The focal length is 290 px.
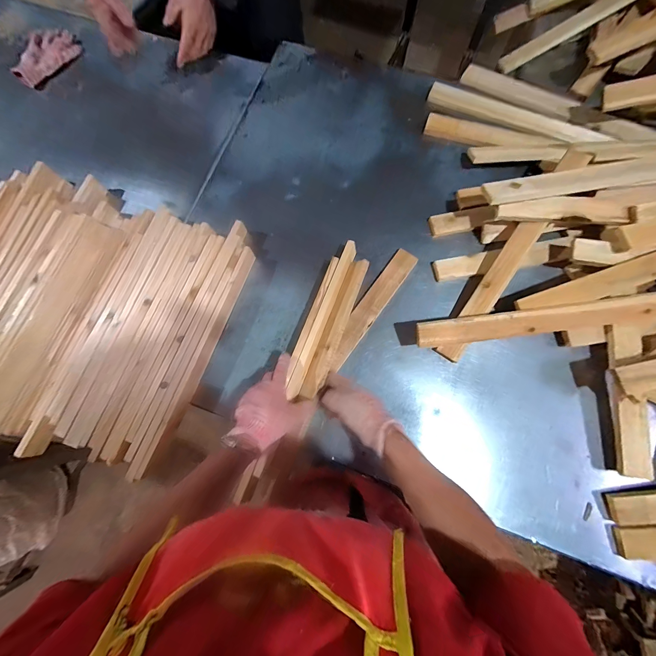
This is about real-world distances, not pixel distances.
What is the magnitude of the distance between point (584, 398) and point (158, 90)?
133.1cm

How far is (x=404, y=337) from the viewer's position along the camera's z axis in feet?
2.092

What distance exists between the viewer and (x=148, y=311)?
2.075 feet

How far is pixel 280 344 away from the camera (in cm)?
65.5

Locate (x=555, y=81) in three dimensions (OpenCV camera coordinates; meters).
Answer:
(0.623, -0.675, 0.806)

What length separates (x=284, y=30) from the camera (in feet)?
3.104

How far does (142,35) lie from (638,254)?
4.315ft

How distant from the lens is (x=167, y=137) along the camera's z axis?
2.698 feet

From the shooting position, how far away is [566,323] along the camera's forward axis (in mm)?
578

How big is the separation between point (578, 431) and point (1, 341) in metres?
1.179

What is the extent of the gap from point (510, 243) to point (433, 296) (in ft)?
0.615

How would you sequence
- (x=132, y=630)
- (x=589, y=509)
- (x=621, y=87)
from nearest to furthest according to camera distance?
(x=132, y=630) → (x=589, y=509) → (x=621, y=87)

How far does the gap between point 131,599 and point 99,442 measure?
0.478m

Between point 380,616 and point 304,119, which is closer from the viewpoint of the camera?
point 380,616

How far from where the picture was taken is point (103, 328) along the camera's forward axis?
0.636 m

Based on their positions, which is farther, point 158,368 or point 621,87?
point 621,87

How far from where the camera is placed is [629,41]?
68.6 centimetres

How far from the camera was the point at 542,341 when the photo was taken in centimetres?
63.4

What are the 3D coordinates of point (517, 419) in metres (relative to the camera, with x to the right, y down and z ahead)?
(0.387, 0.187, 0.602)

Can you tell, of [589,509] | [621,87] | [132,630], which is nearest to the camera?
[132,630]

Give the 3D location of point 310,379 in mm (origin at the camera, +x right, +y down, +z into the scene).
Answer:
(-36, 104, 600)

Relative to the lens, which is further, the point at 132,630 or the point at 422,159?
the point at 422,159

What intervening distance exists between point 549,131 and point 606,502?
848mm
